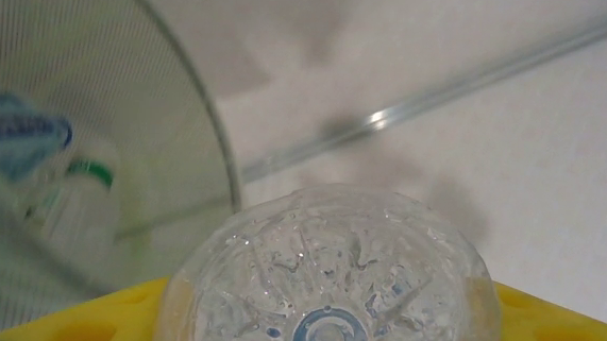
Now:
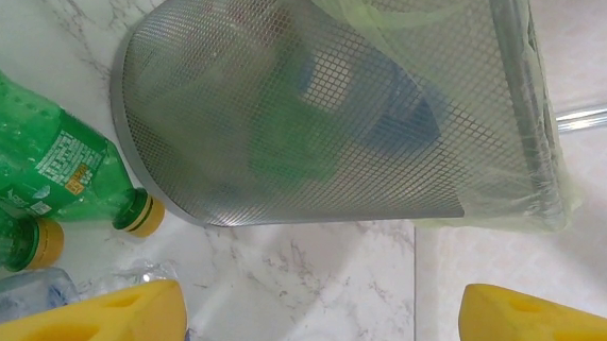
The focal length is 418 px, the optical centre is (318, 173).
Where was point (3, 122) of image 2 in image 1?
out of view
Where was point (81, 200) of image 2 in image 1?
out of view
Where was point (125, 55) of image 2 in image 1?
out of view
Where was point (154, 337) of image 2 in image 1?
on the gripper
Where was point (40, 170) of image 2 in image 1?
out of view
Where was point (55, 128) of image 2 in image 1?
out of view
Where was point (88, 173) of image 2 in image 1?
out of view
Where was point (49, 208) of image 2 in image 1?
out of view
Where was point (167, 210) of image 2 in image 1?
out of view
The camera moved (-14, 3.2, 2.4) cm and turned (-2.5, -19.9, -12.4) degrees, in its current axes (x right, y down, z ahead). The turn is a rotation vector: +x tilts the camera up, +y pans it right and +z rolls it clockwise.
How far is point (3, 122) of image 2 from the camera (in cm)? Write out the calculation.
In image 1: out of view, so can't triangulate
Depth ≈ 20.5 cm
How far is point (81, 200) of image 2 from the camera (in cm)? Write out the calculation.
In image 1: out of view, so can't triangulate
Depth ≈ 23.6 cm
